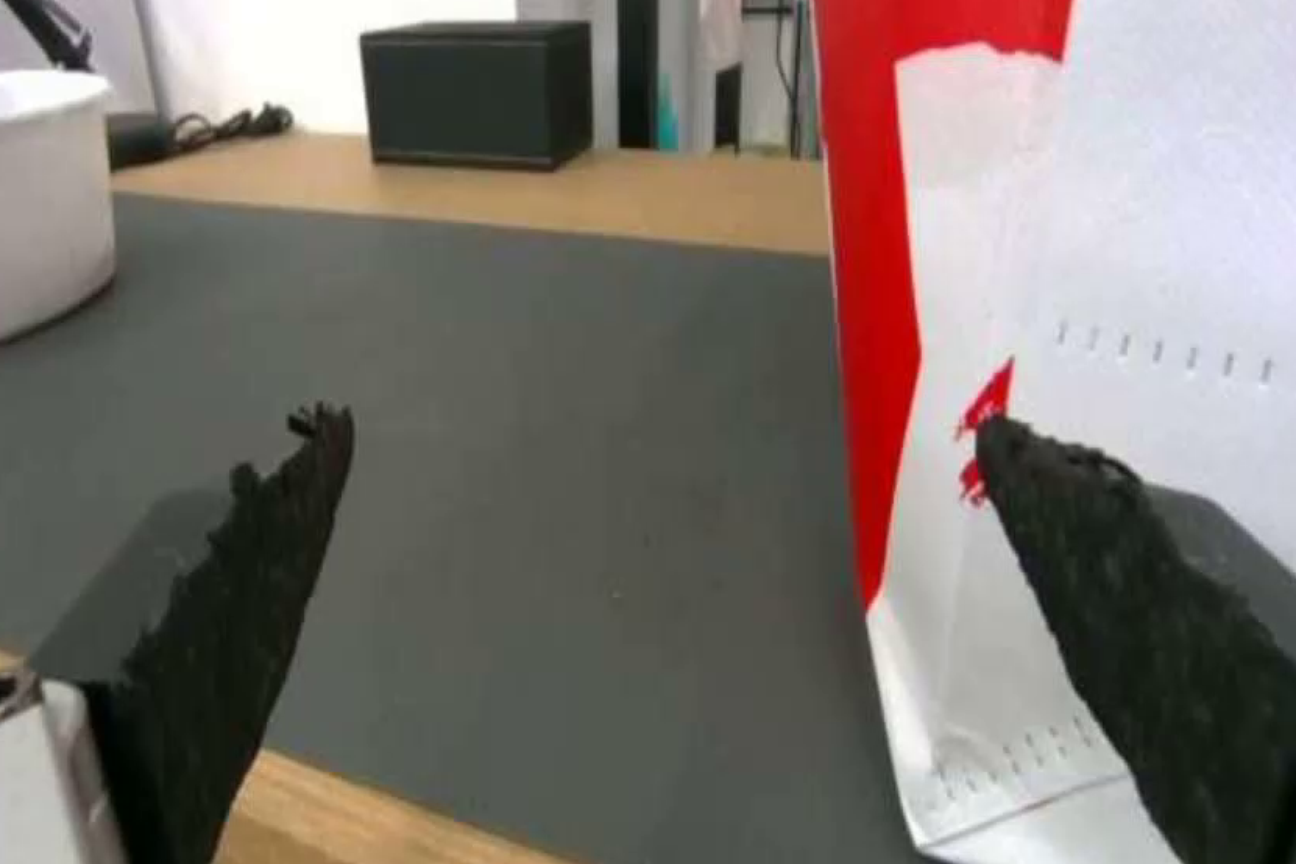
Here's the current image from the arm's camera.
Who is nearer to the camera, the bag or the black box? the bag
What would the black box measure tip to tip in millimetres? 228 millimeters
